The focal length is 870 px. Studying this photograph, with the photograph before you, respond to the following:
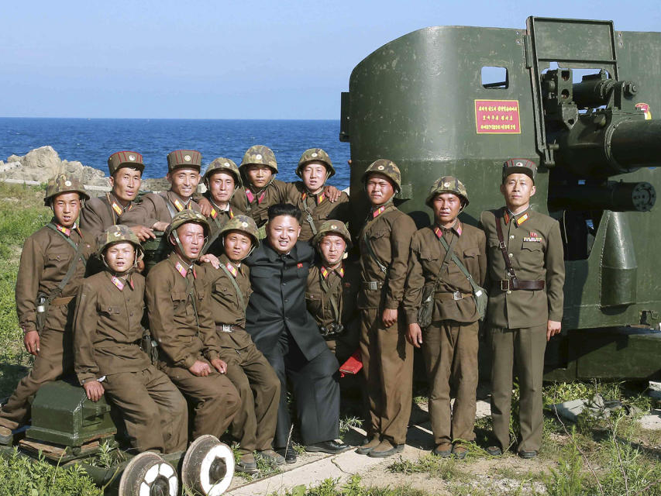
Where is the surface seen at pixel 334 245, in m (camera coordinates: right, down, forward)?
(0.03, -0.02, 6.20)

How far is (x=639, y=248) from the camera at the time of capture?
6.56 m

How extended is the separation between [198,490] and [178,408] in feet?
1.63

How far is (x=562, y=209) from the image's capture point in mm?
6711

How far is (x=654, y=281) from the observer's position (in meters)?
6.63

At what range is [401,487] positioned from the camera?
5.27m

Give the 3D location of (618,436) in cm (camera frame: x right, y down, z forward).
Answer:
(201, 131, 605)

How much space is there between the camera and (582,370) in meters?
6.84

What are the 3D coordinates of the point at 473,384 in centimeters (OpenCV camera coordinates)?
(95, 91, 580)

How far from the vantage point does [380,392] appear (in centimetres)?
606

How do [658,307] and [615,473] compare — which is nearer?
[615,473]

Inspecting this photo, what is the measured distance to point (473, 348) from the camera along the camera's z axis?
19.0 ft

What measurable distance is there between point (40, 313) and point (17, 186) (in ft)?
47.5

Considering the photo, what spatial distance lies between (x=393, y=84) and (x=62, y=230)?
2507mm

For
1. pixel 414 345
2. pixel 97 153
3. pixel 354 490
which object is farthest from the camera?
pixel 97 153

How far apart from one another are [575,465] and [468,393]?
3.23ft

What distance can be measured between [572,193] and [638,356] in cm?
134

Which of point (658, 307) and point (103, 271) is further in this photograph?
point (658, 307)

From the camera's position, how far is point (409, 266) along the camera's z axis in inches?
229

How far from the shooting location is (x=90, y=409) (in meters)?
5.07

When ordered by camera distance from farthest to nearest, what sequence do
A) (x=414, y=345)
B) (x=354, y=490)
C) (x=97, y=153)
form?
(x=97, y=153), (x=414, y=345), (x=354, y=490)

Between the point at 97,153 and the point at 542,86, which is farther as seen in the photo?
the point at 97,153

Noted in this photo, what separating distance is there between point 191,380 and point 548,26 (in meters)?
3.61
